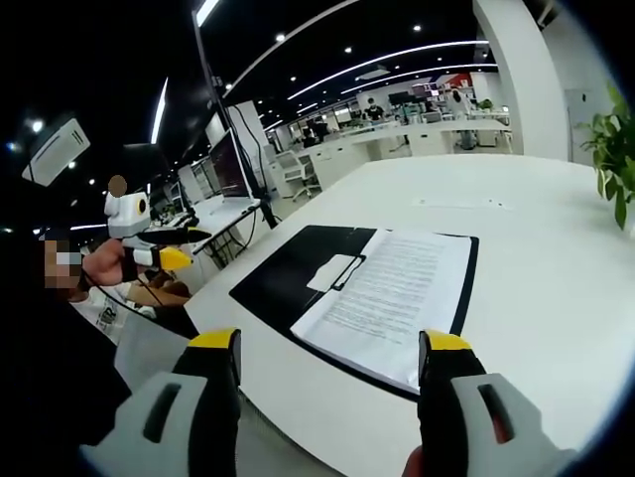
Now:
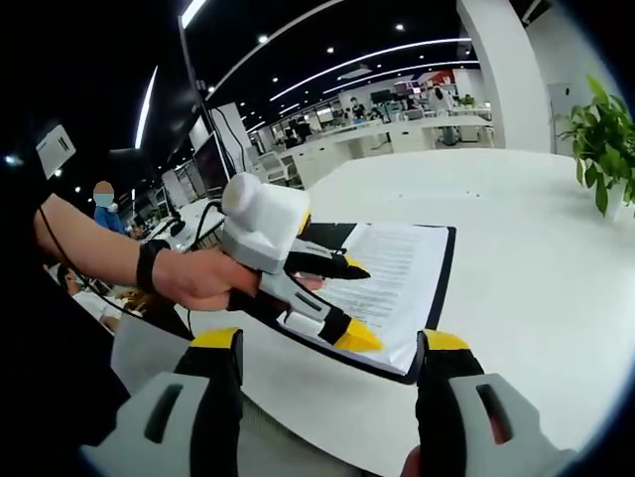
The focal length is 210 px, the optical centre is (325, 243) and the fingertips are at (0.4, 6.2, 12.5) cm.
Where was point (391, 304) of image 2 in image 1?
[411, 319]
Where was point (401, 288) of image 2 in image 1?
[422, 302]
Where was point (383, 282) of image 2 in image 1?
[404, 295]
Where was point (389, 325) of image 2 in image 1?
[409, 342]
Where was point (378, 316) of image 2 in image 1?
[398, 331]
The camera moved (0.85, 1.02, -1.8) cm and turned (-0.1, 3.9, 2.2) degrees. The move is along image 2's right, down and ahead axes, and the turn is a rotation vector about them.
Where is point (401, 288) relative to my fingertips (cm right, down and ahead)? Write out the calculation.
Same point in image 1: (422, 302)
Lens distortion: small
Without the rotation = (422, 302) rotated by (0.1, -3.9, -2.2) degrees = (407, 297)
Disparity in y = 297 - 288 = 9 px, too small to triangulate
Depth ~ 29.4 cm
Right of the camera ~ 11.3 cm
Down from the camera ~ 6.7 cm
Offset = (right, down, depth) - fingertips = (11.3, 6.7, 29.4) - (0.4, 6.2, 12.5) = (10.9, 0.5, 16.9) cm
Would the fingertips close on that exact spot? no
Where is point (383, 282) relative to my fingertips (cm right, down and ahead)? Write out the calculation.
Same point in image 1: (404, 295)
Lens distortion: small
Without the rotation = (404, 295) rotated by (0.1, -3.9, -2.2) degrees = (390, 291)
Disparity in y = 291 - 282 = 9 px, too small to triangulate
Depth ~ 31.7 cm
Right of the camera ~ 9.1 cm
Down from the camera ~ 6.1 cm
Offset = (right, down, depth) - fingertips = (9.1, 6.1, 31.7) - (0.4, 6.2, 12.5) = (8.7, -0.1, 19.2) cm
Would the fingertips close on that exact spot? no
